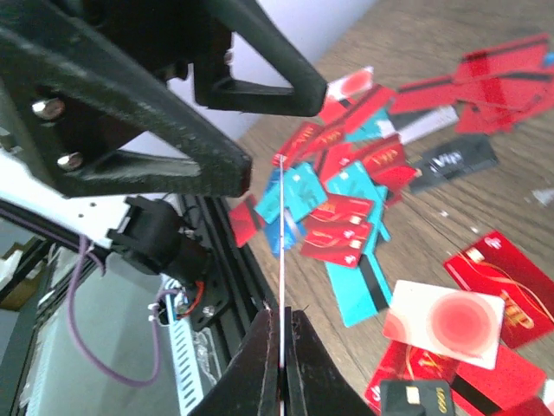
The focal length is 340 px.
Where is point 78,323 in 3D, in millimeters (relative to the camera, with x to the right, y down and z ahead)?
(-405, 238, 688)

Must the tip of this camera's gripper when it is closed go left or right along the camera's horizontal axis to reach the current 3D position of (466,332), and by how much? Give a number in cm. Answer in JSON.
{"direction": "right", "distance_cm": 14.7}

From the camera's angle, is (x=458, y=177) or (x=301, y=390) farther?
(x=458, y=177)

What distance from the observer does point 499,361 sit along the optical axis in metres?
0.24

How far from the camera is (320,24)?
2.287 ft

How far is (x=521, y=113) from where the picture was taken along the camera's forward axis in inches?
13.03

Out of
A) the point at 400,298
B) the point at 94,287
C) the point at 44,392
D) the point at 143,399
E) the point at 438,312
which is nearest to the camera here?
the point at 438,312

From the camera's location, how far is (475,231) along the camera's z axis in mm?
300

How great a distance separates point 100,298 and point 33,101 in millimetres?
685

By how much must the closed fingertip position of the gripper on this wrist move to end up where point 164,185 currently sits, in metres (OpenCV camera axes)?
(-0.040, -0.042, 0.022)

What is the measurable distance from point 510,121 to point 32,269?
137.9 centimetres

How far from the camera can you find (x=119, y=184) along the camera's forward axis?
122mm

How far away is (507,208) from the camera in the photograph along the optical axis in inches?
11.53

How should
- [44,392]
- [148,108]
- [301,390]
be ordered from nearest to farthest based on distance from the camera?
1. [301,390]
2. [148,108]
3. [44,392]

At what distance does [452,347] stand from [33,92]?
0.30 m

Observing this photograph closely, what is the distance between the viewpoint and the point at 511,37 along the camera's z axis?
1.288 feet

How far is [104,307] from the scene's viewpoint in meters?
0.66

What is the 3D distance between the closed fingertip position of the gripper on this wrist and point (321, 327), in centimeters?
26.7

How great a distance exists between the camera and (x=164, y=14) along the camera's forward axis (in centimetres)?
13.8

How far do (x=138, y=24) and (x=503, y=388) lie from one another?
30.3cm

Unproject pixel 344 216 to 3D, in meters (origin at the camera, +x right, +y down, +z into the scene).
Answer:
(0.082, 0.010, 0.397)

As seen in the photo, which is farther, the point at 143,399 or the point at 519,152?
the point at 143,399

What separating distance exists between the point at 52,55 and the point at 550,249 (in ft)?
1.07

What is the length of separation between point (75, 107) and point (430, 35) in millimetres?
523

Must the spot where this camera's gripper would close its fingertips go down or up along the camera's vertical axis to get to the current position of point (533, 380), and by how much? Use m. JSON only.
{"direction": "down", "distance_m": 0.080}

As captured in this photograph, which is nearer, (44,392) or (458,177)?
(458,177)

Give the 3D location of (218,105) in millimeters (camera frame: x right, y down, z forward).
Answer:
(-29, -52, 171)
